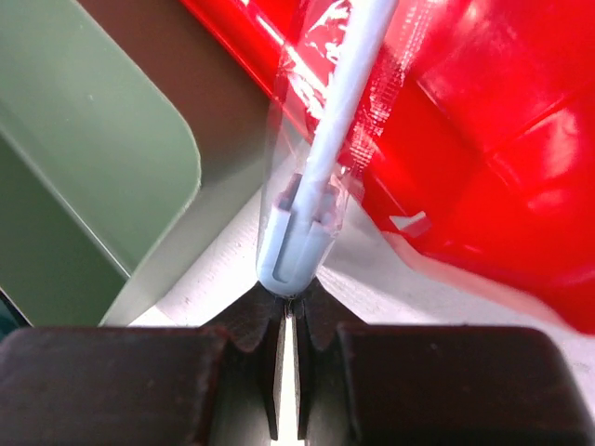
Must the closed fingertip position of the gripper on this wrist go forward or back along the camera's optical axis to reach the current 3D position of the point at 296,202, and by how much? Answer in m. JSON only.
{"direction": "back", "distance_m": 0.062}

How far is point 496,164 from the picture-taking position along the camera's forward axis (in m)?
0.106

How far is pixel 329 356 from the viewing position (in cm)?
4.1

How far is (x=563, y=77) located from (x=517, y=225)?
0.043 meters

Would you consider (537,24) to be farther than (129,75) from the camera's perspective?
No

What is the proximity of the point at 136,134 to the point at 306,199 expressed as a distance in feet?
0.418

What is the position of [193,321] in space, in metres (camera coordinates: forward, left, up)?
(0.224, 0.062, -0.061)

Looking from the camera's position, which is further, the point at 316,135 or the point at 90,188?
the point at 90,188

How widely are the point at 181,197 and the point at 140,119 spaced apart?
0.041 metres

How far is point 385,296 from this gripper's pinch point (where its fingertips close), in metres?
0.041

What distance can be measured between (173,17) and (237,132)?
38 mm

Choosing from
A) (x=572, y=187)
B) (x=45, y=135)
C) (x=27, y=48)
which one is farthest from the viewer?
(x=45, y=135)

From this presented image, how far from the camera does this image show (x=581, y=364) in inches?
4.72

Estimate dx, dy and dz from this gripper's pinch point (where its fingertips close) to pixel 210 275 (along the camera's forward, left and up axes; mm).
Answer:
(48, 43, -10)

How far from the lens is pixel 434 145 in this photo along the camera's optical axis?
0.337ft

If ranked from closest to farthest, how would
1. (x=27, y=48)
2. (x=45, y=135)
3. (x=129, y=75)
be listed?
(x=129, y=75), (x=27, y=48), (x=45, y=135)

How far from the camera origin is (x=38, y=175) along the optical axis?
237 mm

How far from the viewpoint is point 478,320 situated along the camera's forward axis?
0.131m

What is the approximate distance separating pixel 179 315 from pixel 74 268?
6.9 centimetres

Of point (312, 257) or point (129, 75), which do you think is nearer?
point (312, 257)

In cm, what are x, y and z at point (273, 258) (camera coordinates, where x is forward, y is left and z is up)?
(9.7, 0.6, -1.0)

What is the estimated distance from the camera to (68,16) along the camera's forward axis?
0.168m

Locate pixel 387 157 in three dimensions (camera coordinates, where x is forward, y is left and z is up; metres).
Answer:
(0.097, -0.024, 0.017)

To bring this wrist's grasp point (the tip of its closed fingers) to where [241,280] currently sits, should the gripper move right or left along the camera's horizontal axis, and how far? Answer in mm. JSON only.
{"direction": "left", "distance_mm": 25}

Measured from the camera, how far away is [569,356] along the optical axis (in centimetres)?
12.1

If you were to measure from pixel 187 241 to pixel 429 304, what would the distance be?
93 millimetres

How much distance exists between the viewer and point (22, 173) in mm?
233
